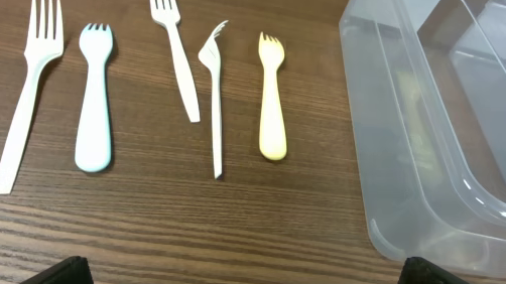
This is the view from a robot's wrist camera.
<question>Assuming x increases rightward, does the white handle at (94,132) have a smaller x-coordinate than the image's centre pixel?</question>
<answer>yes</answer>
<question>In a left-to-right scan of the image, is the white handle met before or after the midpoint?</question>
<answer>before</answer>
